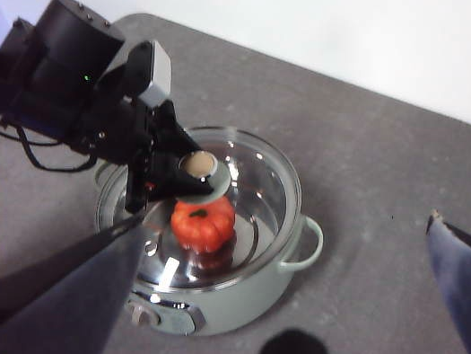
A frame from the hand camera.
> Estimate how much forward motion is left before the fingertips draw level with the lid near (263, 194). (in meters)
Roughly 0.386 m.
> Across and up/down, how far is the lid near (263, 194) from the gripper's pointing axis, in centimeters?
3.2 cm to the left; 19.2 cm down.
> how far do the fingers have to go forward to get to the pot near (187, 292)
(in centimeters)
Roughly 20.8 cm.
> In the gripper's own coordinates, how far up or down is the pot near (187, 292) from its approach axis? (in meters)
0.207 m down.
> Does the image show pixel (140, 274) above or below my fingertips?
Below.
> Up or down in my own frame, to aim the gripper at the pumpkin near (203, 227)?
Down.
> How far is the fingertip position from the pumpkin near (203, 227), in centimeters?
Roughly 37.9 cm.
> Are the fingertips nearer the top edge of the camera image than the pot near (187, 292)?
Yes.
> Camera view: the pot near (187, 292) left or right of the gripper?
Left.
